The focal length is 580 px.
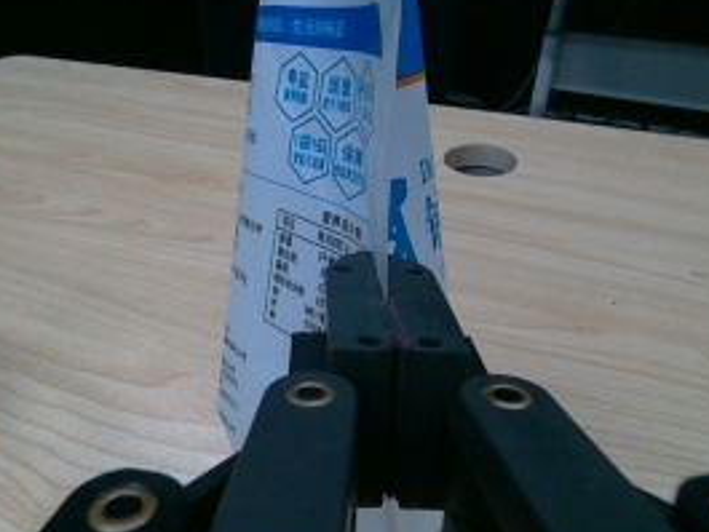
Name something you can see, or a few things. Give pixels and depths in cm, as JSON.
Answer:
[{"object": "white-and-blue paper bag", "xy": [327, 164], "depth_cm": 12.0}]

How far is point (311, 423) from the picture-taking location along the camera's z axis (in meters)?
0.067

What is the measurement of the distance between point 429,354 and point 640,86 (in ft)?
5.295

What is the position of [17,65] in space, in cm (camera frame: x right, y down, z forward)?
(-36.2, -21.5, 60.9)

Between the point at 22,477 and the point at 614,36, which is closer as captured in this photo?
the point at 22,477

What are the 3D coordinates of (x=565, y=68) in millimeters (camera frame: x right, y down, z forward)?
(533, -501, 1514)

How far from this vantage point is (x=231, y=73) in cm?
149.0

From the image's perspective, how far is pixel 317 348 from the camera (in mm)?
93

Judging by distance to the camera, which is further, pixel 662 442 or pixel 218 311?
pixel 218 311

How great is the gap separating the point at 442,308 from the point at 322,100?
0.165 ft

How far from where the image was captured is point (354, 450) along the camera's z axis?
6.4 centimetres

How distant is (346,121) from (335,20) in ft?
0.060

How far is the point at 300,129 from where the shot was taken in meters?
0.122

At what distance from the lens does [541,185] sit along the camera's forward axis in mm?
381

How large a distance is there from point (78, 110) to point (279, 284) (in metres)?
0.446

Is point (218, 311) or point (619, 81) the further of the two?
point (619, 81)

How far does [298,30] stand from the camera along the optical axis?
0.374ft

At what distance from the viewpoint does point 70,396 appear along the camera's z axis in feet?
0.795
